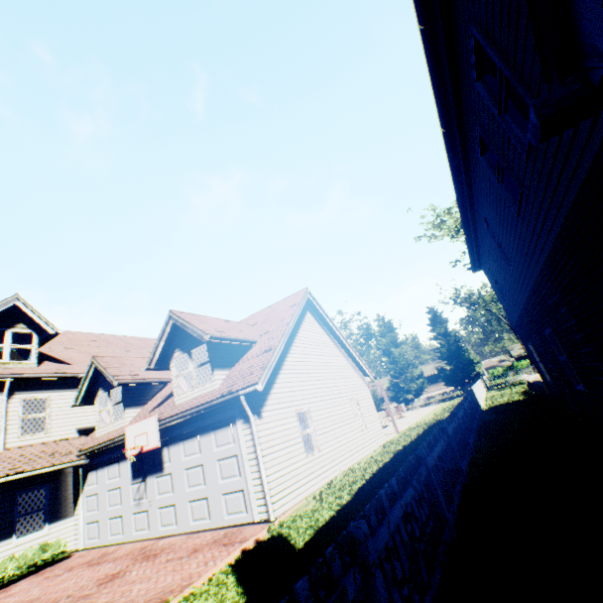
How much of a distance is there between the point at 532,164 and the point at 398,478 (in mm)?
4498

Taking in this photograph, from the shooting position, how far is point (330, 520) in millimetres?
6883

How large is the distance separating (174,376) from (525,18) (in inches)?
484

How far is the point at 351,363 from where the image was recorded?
1736cm

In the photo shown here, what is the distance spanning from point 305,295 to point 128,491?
1015cm

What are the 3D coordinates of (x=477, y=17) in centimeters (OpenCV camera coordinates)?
(216, -348, 385)

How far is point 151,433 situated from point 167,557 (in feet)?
12.1

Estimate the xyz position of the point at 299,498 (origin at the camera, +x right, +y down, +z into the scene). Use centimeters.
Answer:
(-7, 581, 939)

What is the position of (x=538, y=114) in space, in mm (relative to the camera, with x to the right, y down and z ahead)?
(1129, -891, 1503)

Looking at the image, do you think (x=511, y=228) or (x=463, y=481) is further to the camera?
(x=511, y=228)

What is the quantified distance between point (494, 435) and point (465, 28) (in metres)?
11.0

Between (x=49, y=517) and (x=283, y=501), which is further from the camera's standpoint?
(x=49, y=517)

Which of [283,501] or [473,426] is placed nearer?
[283,501]

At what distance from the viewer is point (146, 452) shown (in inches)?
451

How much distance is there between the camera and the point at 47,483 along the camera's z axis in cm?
1260

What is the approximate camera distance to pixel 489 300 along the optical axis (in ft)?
194

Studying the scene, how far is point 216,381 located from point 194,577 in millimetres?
5139

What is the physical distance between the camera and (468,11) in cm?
401

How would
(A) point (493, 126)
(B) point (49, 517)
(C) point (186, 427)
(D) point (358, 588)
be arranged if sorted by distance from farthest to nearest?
(B) point (49, 517) > (C) point (186, 427) > (A) point (493, 126) > (D) point (358, 588)

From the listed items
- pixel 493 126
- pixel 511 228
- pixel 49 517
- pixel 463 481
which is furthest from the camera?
pixel 49 517

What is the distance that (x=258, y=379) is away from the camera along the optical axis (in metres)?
9.29

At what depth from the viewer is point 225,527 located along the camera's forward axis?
30.8 feet

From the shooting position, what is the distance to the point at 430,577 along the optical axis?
3.38 meters
